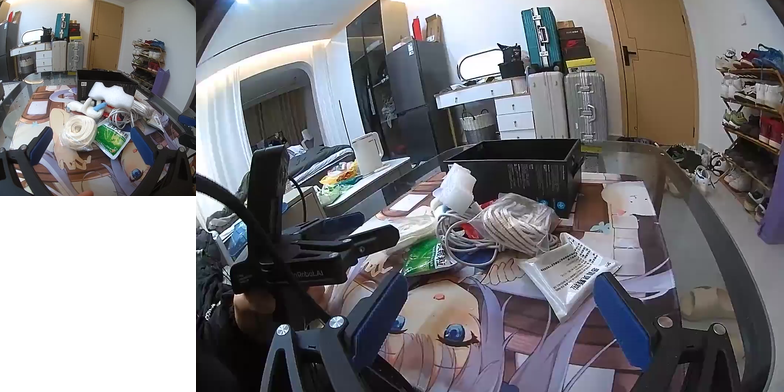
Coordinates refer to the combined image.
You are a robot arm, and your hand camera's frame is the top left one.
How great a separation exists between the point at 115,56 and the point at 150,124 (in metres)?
2.373

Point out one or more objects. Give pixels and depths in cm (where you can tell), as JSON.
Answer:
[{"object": "white cable", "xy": [121, 117]}, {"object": "open black box", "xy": [104, 84]}, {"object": "glass table", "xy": [17, 96]}, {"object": "shoe rack", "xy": [147, 60], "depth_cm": 138.7}, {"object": "green pouch", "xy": [111, 138], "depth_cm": 15.0}]

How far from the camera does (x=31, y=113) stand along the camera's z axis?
174 mm

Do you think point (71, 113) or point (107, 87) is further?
point (71, 113)

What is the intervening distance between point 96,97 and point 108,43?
2.293m

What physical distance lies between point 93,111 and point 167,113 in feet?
0.955

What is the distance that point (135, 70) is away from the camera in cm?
164.7

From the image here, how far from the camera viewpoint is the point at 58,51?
1429 millimetres

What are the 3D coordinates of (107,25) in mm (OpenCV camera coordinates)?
(274, -1764, 1744)

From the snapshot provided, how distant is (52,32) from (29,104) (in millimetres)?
1845

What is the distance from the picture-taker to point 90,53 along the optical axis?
2039mm

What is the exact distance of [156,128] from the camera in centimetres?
19.7

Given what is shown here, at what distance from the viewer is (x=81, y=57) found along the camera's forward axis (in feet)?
5.332

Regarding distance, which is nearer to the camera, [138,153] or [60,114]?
[138,153]

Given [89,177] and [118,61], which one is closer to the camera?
[89,177]

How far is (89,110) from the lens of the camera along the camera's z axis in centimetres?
18.5

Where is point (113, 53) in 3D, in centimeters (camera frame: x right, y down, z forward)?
(41.7, -114.7, 218.8)

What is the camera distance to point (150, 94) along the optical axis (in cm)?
41.4
